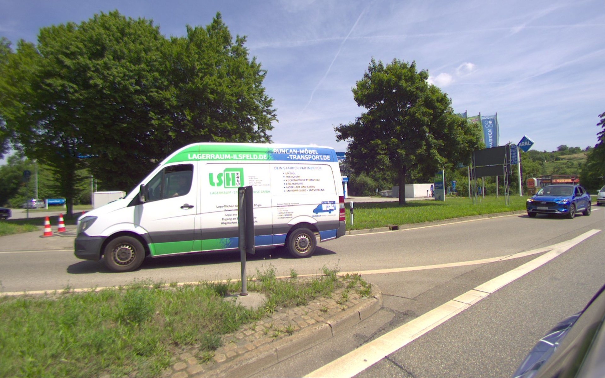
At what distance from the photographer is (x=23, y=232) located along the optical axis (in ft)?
43.3

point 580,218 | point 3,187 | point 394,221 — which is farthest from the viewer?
point 3,187

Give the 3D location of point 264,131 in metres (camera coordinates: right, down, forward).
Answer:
(-2.36, -3.64, 22.08)

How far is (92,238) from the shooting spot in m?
5.80

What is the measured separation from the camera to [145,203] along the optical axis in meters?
6.11

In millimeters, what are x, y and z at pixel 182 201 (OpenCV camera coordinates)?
(-2357, 307, 6385)

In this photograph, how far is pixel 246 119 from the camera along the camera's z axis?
2100 cm

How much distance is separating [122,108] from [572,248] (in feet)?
66.4

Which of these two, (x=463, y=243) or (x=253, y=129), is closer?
(x=463, y=243)

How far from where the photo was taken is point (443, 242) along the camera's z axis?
9.22 metres

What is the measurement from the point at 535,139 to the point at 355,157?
1026 inches

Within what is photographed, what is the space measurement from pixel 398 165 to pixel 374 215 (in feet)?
39.5

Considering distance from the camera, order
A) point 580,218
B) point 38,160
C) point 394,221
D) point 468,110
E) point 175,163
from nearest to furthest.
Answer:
point 175,163 < point 394,221 < point 580,218 < point 38,160 < point 468,110

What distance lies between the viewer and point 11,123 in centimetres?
1550

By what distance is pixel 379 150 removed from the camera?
2351cm

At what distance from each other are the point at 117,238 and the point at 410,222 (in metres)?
10.9

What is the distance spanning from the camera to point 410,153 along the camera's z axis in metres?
27.0

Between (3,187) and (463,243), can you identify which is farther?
(3,187)

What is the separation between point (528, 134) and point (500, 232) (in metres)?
34.7

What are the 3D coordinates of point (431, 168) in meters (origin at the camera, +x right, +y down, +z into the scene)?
(12.85, -1.60, 30.28)

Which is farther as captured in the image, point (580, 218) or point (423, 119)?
point (423, 119)

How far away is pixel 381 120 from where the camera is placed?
78.7 feet

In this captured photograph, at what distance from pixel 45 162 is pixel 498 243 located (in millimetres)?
26204
